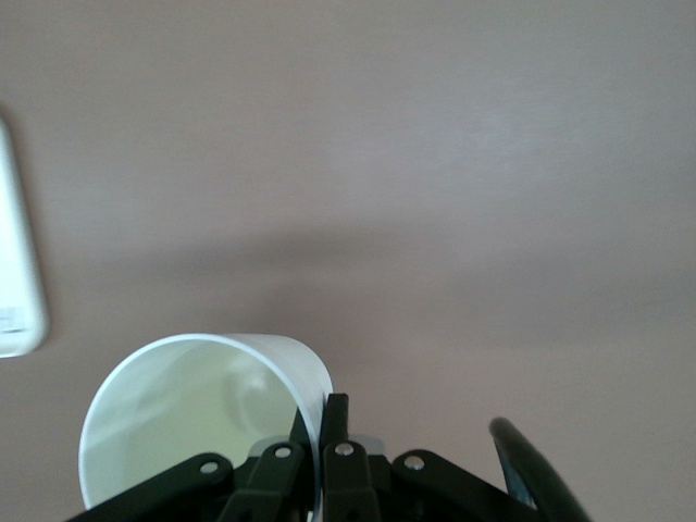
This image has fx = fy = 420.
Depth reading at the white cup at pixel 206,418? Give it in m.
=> 0.190 metres.
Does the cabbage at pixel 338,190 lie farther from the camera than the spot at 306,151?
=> Not found.
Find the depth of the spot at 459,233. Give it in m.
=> 0.324 metres.
